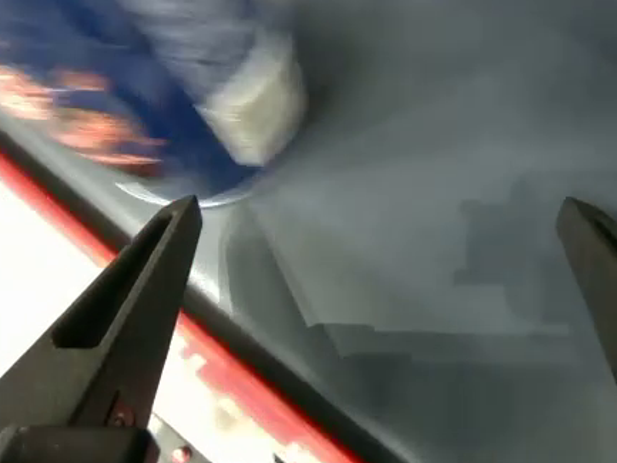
**Estimate depth: the spot at (59, 355).
A. 77 mm
B. 37 mm
C. 18 mm
D. 159 mm**
A.

**What's the depth of the spot at (52, 148) in this frame?
A. 167 mm
B. 343 mm**
A.

**From the camera, how far is the spot at (275, 336)?
A. 229 mm
B. 136 mm**
B.

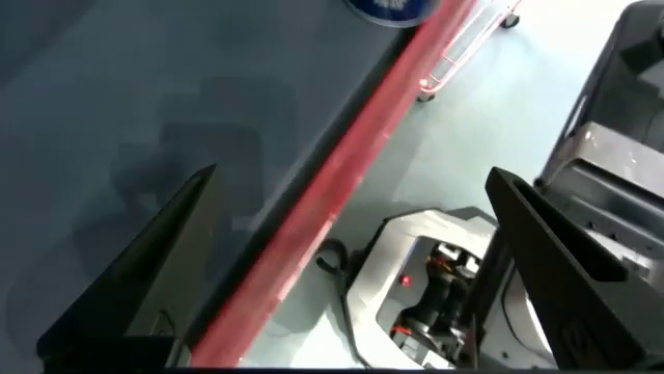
**Estimate depth: the spot at (415, 331).
A. 4196 mm
B. 9019 mm
C. 1952 mm
D. 908 mm**
D.

**What's the depth of the spot at (232, 82) in this frame?
A. 176 mm
B. 80 mm**
A.

**From the camera, how far is the spot at (552, 221)?
A. 167 mm
B. 101 mm**
B.

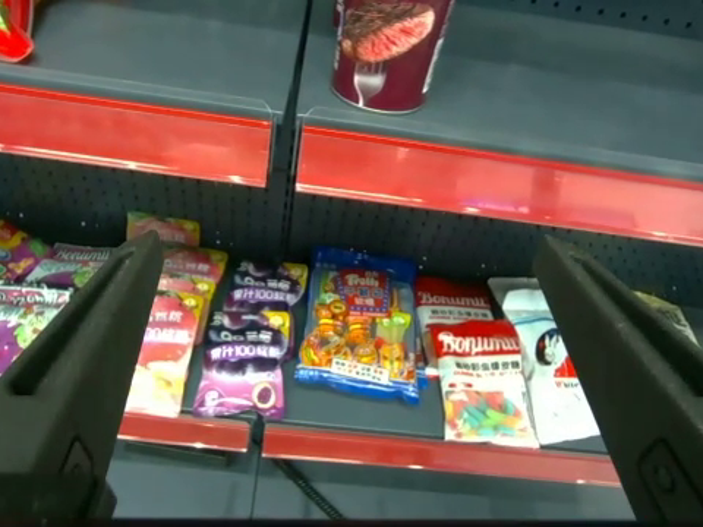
**Estimate depth: the spot at (494, 267).
A. 310 mm
B. 807 mm
C. 500 mm**
B.

**What's the depth of the spot at (662, 302) in this frame?
A. 1485 mm
B. 851 mm**
B.

**From the camera, how far is the spot at (535, 65)?
A. 424 mm
B. 220 mm**
A.

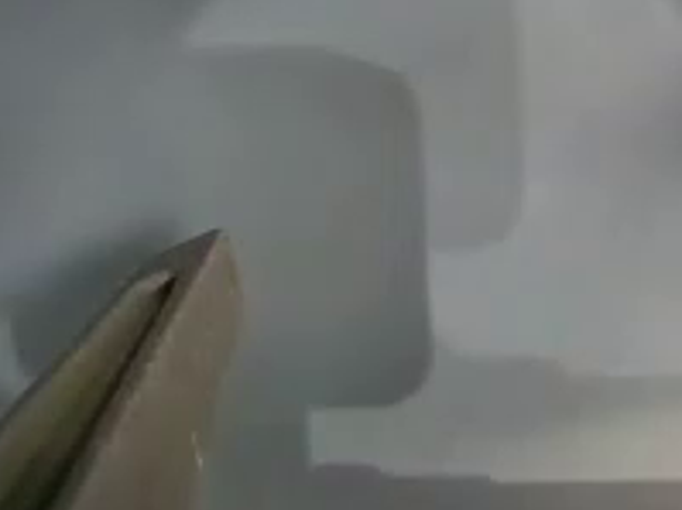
**Estimate depth: the spot at (56, 18).
A. 89 mm
B. 165 mm**
B.

**What's the depth of the spot at (248, 395) in this frame?
A. 89 mm
B. 146 mm
C. 398 mm
D. 241 mm**
B.

**From the camera, how far is the spot at (553, 186)?
A. 279 mm
B. 77 mm
C. 530 mm
D. 147 mm**
D.

